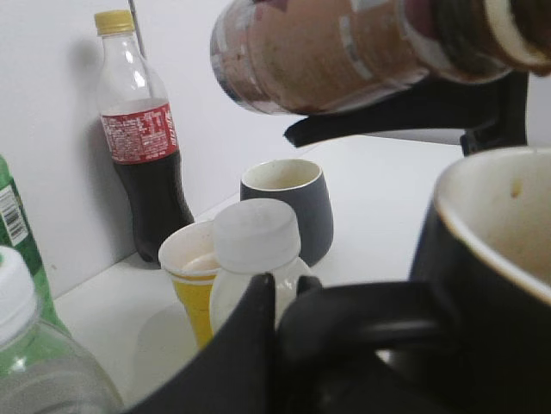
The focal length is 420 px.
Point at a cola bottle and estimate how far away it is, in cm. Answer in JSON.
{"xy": [142, 137], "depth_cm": 37.1}
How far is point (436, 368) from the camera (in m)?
0.081
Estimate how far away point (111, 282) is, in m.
0.399
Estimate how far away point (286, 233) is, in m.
0.182
